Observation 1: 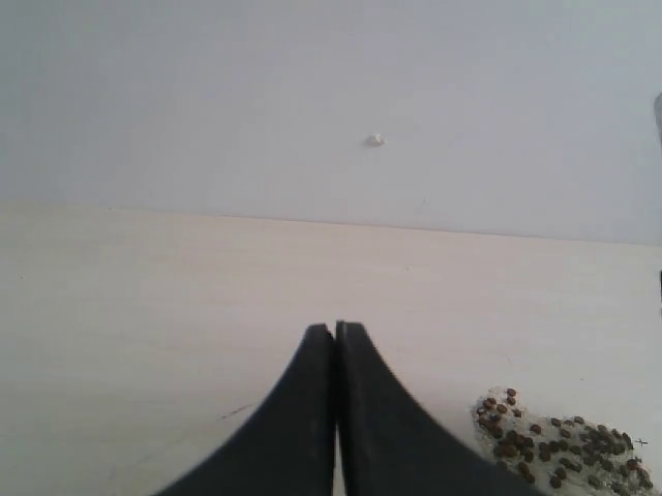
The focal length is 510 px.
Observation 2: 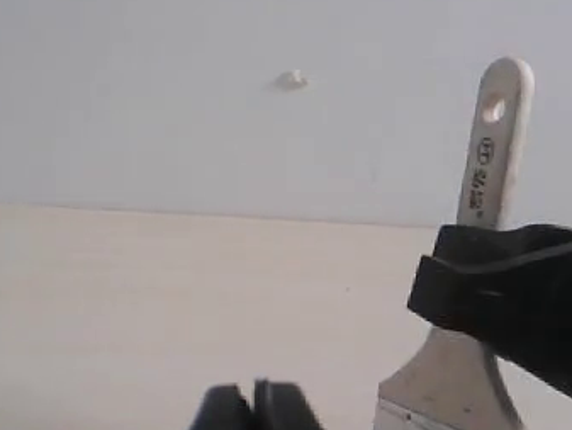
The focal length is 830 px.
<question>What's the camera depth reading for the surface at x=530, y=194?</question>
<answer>79.2 cm</answer>
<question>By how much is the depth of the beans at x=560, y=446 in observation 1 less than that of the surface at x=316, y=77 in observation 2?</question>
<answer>31.1 cm</answer>
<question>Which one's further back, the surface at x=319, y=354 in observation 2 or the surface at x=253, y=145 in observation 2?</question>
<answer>the surface at x=253, y=145 in observation 2</answer>
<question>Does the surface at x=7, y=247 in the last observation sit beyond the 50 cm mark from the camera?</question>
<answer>yes</answer>
